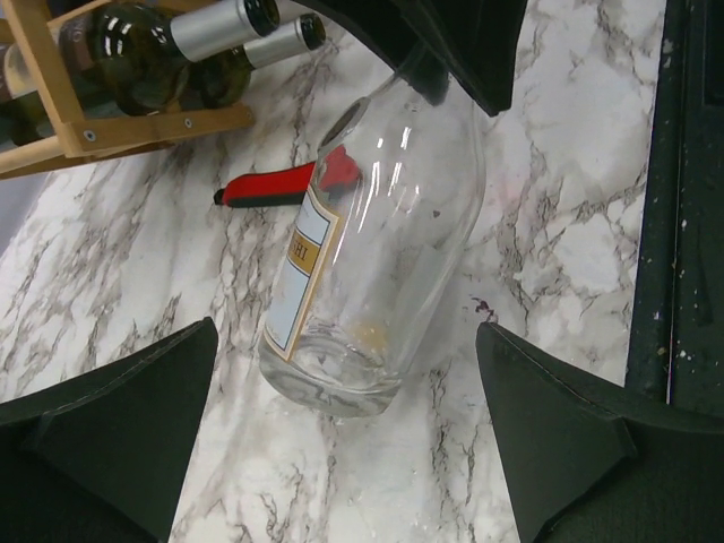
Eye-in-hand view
In the left-right direction, the wine bottle located at (220,78) is displaced from the claw by 0.13 m left.
The wine rack located at (84,140) is located 0.25 m from the end effector's fingertips.
